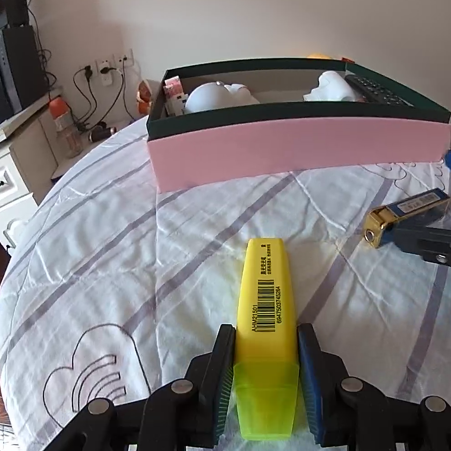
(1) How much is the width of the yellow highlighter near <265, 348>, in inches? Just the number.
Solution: 0.9
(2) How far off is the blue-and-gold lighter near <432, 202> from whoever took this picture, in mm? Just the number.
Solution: 166
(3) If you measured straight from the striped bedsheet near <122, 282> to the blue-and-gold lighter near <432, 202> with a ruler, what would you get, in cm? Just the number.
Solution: 20.5
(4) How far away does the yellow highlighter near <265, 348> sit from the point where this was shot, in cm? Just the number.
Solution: 10.1
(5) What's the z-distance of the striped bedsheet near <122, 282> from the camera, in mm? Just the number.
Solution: 144
